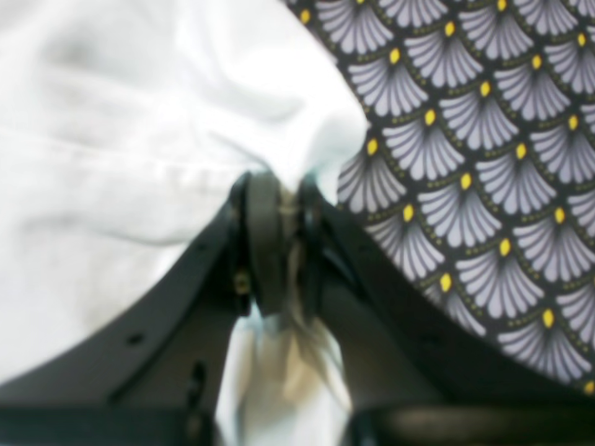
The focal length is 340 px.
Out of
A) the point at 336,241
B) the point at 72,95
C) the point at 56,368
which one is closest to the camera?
the point at 56,368

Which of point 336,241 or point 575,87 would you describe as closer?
point 336,241

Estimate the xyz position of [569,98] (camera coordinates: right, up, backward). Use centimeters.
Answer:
(10.9, 5.0, -13.9)

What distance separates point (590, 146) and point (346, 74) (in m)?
0.101

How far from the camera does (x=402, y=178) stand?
0.418ft

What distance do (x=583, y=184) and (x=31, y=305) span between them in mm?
201

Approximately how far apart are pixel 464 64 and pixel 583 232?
7.9 centimetres

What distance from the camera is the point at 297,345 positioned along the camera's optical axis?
0.357 feet

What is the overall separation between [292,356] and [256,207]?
0.164 feet

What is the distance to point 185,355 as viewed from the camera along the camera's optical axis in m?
0.063

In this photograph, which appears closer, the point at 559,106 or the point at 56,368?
the point at 56,368

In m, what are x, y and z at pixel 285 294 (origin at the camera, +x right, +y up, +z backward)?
(-0.004, -0.022, -0.103)

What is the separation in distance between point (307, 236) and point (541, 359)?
100mm

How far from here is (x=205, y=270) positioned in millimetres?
75

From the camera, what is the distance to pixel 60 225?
10.6 centimetres

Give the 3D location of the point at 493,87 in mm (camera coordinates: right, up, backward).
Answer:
(78, 54, -137)

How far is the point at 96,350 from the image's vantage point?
54 mm

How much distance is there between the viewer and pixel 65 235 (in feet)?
0.350

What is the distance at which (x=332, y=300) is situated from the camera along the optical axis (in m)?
0.087

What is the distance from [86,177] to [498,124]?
15.2 cm

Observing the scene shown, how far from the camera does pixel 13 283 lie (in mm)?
103

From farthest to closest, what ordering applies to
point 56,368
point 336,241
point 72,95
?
1. point 72,95
2. point 336,241
3. point 56,368

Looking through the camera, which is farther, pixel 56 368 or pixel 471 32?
pixel 471 32
